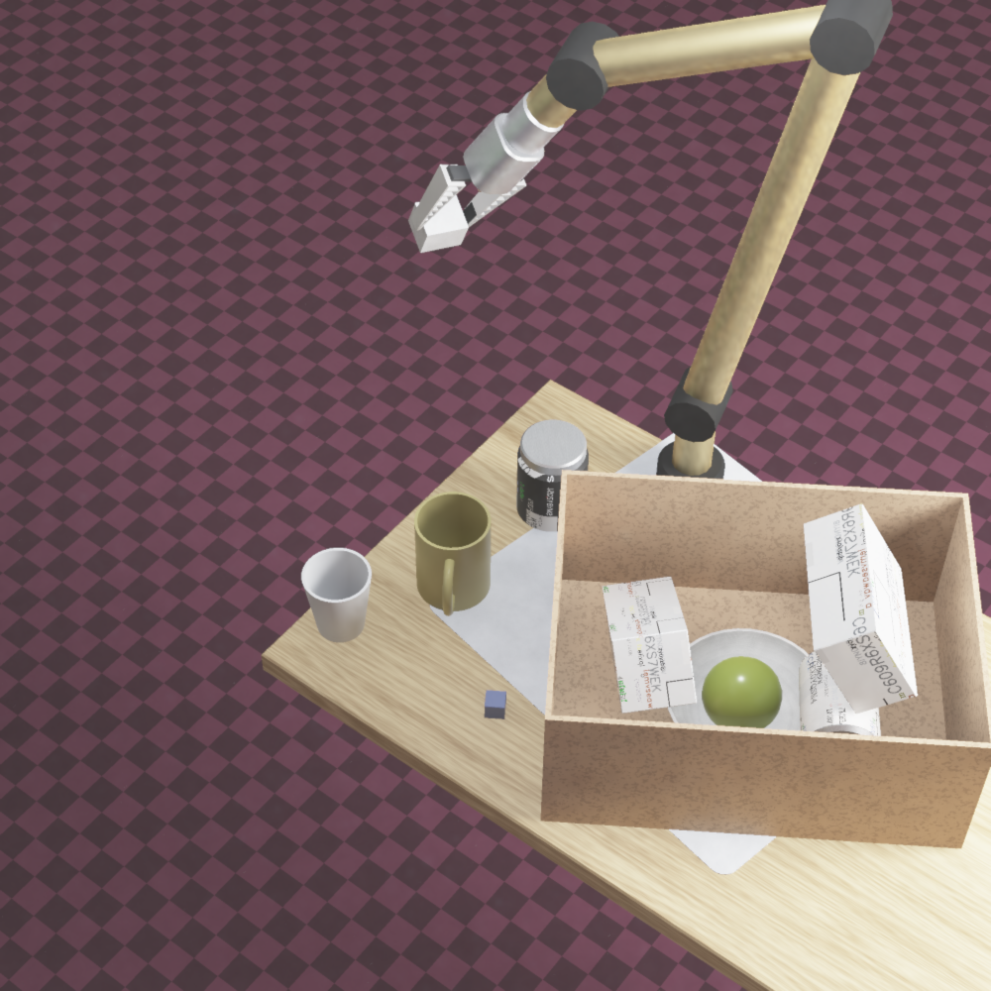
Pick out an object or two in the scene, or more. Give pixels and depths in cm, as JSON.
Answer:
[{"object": "box", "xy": [858, 609], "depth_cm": 174.8}, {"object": "cup", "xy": [338, 593], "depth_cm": 201.7}]

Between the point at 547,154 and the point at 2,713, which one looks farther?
the point at 547,154

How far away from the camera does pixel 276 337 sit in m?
3.381

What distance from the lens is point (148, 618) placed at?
2.974 metres

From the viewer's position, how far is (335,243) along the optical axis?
3.543 m

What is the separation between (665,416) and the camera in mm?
2042

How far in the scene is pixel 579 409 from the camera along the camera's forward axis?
2221 millimetres

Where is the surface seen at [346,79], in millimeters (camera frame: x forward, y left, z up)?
(3864, 296, 826)

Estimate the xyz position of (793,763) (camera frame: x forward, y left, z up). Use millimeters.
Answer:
(1756, -269, -242)

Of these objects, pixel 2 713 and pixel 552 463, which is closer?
pixel 552 463

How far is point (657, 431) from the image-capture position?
10.624ft

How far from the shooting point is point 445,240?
200.6 cm

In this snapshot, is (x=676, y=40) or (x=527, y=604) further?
(x=527, y=604)

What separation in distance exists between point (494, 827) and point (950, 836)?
101.3 cm

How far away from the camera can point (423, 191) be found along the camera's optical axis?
3.639m

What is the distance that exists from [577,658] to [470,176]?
49.7 centimetres

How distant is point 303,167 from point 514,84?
478 mm

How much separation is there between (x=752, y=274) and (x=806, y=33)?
278 mm
